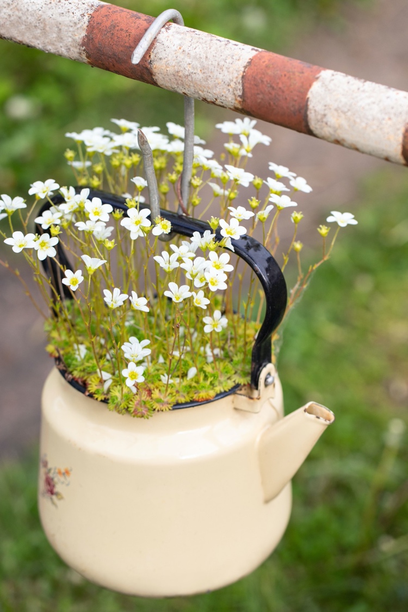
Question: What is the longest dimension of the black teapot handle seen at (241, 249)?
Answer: About 18 centimeters

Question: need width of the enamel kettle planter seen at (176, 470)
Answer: About 27 centimeters

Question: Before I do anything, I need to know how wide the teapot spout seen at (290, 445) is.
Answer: About 4 centimeters

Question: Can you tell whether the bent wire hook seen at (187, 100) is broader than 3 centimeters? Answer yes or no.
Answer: Yes

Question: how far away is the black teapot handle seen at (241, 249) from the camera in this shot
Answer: About 67 centimeters

